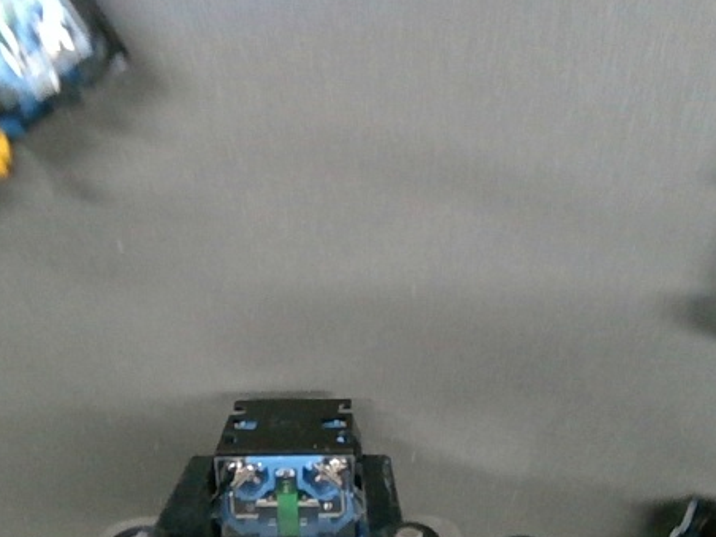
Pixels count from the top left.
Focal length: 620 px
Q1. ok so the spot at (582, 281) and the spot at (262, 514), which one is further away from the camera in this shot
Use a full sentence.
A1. As for the spot at (582, 281) and the spot at (262, 514), the farther away is the spot at (582, 281).

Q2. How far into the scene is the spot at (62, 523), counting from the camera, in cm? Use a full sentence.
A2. The picture puts the spot at (62, 523) at a depth of 18.4 centimeters.

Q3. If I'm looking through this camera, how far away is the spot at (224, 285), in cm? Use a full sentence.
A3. The spot at (224, 285) appears at a camera distance of 16.8 centimeters.

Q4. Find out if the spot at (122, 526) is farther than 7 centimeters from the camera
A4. yes

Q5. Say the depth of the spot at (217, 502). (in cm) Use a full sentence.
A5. Looking through the camera, the spot at (217, 502) is about 14.5 centimeters away.

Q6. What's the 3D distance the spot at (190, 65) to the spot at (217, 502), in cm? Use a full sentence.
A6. Measured in 3D, the distance from the spot at (190, 65) to the spot at (217, 502) is 10.9 centimeters.

